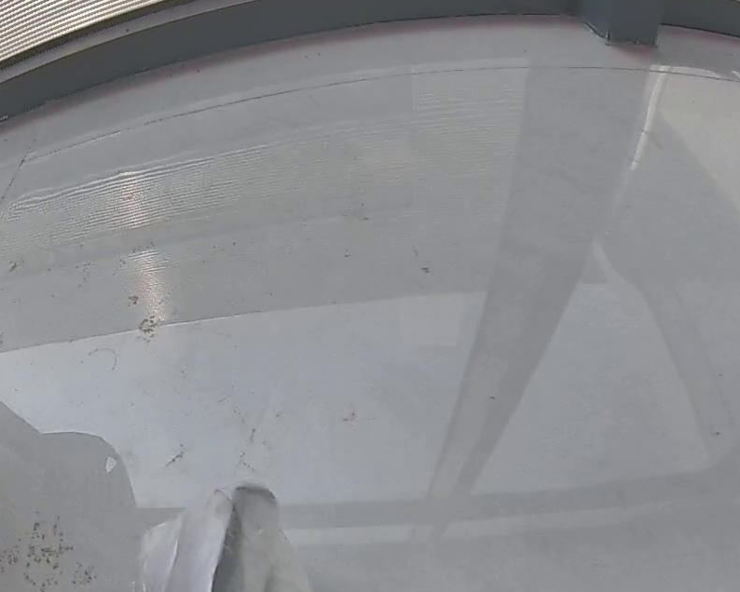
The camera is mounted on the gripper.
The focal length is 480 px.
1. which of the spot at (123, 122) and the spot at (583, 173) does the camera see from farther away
The spot at (123, 122)
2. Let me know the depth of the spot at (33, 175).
About 40.7cm
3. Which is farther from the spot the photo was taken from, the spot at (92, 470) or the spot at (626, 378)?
The spot at (626, 378)
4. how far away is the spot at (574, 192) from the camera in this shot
About 33.0cm
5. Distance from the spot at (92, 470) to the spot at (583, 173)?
About 36.1cm
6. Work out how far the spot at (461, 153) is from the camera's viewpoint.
About 36.3cm
